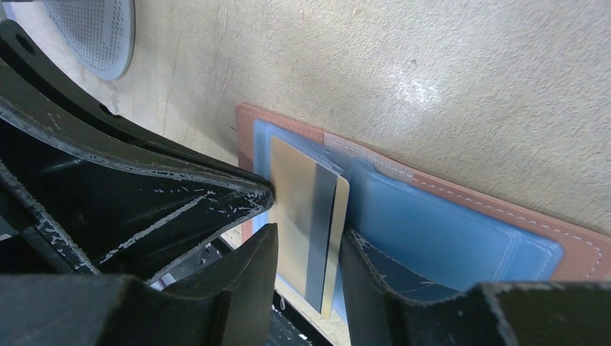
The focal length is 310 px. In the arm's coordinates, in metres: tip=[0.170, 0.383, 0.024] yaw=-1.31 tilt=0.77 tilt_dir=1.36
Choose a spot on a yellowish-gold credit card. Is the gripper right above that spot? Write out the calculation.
Yellowish-gold credit card: at (299, 194)
Going straight down, the gripper lands at: (314, 228)
Gap right in the picture ≈ -0.011 m
Gap up in the picture ≈ 0.014 m
Picture right, in the arm's axes = (cos(yaw), sin(yaw)) = (cos(-1.31), sin(-1.31)) = (0.258, -0.966)
Picture up, in the arm's axes = (-sin(yaw), cos(yaw)) = (0.966, 0.258)
Move = gap right * picture right + gap up * picture up = -0.011 * (0.258, -0.966) + 0.014 * (0.966, 0.258) = (0.011, 0.014) m
New position = tip + move = (0.170, 0.383) + (0.011, 0.014) = (0.181, 0.397) m
Distance to move = sqrt(0.011^2 + 0.014^2) = 0.018 m
Lined up (within 0.02 m)? 0.018 < 0.02, so yes
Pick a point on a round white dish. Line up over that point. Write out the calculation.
Round white dish: at (94, 32)
Going straight down, the gripper lands at: (314, 228)
Gap right in the picture ≈ -0.225 m
Gap up in the picture ≈ 0.079 m
Picture right, in the arm's axes = (cos(yaw), sin(yaw)) = (cos(-1.31), sin(-1.31)) = (0.258, -0.966)
Picture up, in the arm's axes = (-sin(yaw), cos(yaw)) = (0.966, 0.258)
Move = gap right * picture right + gap up * picture up = -0.225 * (0.258, -0.966) + 0.079 * (0.966, 0.258) = (0.018, 0.238) m
New position = tip + move = (0.170, 0.383) + (0.018, 0.238) = (0.188, 0.621) m
Distance to move = sqrt(0.018^2 + 0.238^2) = 0.239 m
Lined up before moving (within 0.02 m)? 0.239 >= 0.02, so no
